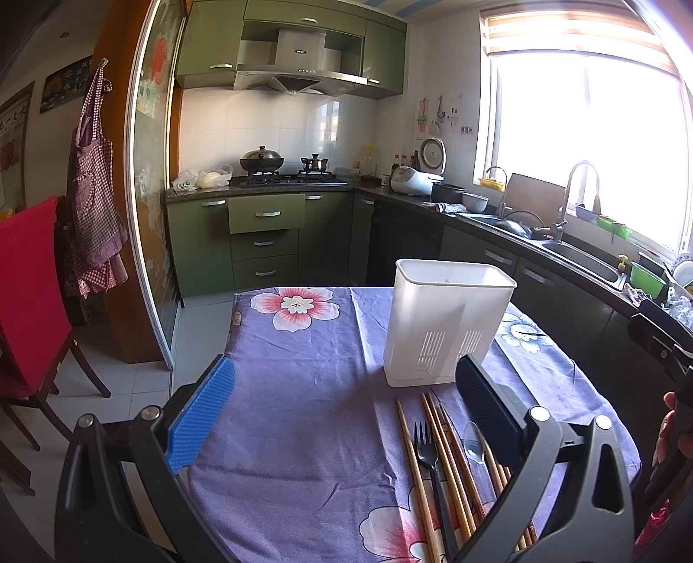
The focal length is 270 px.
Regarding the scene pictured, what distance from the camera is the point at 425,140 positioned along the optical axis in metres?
1.548

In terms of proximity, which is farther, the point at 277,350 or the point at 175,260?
the point at 175,260

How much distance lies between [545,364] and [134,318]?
1.498m

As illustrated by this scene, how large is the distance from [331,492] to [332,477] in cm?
1.7

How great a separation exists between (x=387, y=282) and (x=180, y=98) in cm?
205.3

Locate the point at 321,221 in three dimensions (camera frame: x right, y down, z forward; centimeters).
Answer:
(-15.8, -42.2, 177.6)

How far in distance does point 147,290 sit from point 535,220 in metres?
1.839

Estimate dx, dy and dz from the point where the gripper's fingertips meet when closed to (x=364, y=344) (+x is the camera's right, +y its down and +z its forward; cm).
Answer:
(3.2, 5.8, 27.1)

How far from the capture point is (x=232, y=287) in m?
1.731

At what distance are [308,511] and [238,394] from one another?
16.9 cm

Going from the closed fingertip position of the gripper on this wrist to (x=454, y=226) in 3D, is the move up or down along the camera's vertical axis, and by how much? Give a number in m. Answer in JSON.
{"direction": "up", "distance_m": 0.278}

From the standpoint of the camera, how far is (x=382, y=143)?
2123mm

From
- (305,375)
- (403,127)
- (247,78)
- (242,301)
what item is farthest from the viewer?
(403,127)

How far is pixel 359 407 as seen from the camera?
0.964ft

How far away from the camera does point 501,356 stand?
380mm

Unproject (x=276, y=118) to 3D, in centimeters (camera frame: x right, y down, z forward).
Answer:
(-54.8, -133.5, 180.7)

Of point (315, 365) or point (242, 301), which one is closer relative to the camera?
point (315, 365)

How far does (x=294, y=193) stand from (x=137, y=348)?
1.288 metres

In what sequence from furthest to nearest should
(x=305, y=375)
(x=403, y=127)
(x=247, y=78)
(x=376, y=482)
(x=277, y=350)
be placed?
(x=403, y=127)
(x=247, y=78)
(x=277, y=350)
(x=305, y=375)
(x=376, y=482)

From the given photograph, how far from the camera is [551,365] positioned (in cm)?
35.2

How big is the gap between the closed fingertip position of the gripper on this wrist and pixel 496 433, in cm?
8.2

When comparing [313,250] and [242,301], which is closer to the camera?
[242,301]

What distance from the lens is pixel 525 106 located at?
1.067 meters

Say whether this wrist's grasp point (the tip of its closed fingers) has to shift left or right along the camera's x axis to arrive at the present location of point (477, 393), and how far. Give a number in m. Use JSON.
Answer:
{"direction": "right", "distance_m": 0.050}

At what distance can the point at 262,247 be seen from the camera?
167.9cm

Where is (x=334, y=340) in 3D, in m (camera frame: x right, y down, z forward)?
(-0.016, 0.088, 0.408)

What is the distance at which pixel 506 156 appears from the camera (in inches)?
52.30
